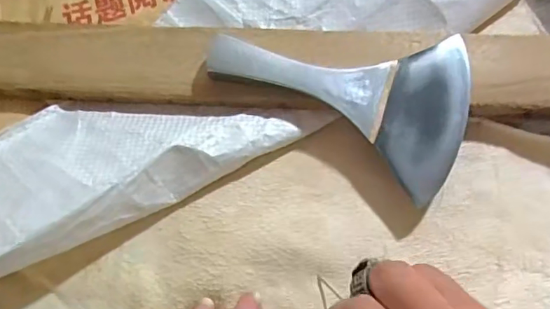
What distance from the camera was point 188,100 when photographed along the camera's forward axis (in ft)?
0.937

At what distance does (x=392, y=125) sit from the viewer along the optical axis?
0.861 ft

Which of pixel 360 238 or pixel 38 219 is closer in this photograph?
pixel 38 219

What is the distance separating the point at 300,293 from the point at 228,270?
38 mm

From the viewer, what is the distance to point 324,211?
0.865 ft

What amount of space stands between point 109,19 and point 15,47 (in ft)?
0.191

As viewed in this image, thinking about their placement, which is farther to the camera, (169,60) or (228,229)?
(169,60)

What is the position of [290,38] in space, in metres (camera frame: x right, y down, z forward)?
(0.009, -0.066, 0.290)

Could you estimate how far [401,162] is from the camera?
257mm

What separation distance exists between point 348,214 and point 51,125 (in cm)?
17.0

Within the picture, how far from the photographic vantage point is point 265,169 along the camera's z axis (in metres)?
0.277

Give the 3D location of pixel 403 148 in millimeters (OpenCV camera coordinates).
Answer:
(66, -3, 259)

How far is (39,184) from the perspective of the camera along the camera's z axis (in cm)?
24.5

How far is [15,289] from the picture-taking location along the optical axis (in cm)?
25.5

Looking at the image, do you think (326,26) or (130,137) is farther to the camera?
(326,26)

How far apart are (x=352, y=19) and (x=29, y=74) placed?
0.192 meters

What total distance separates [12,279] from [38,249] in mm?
38

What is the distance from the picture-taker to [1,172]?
0.251m

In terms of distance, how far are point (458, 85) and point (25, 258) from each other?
234 mm

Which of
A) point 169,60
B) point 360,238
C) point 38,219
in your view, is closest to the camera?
point 38,219

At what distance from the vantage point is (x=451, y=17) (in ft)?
0.960

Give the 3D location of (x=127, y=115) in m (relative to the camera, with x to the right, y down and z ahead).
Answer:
(-0.084, -0.022, 0.284)

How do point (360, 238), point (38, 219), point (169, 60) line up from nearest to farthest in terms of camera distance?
point (38, 219), point (360, 238), point (169, 60)
